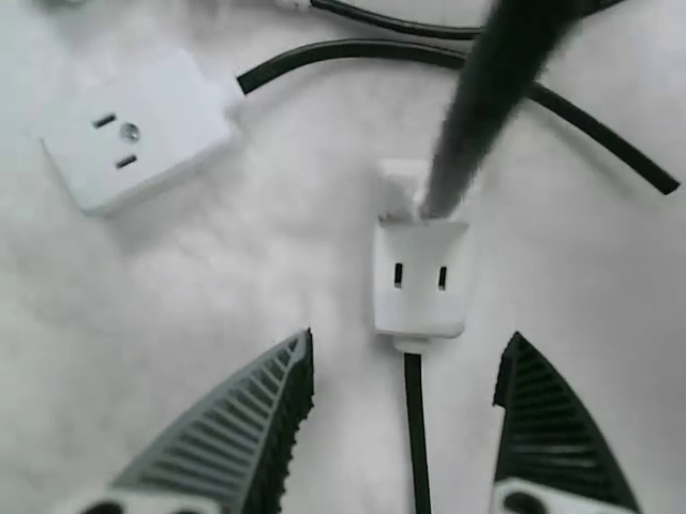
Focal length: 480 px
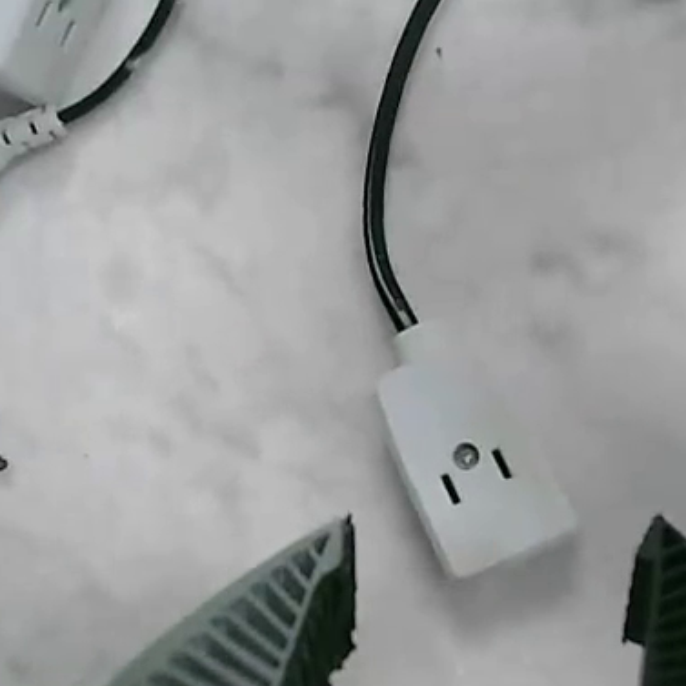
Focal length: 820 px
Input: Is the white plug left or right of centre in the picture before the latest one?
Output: left
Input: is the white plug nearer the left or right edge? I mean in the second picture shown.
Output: right
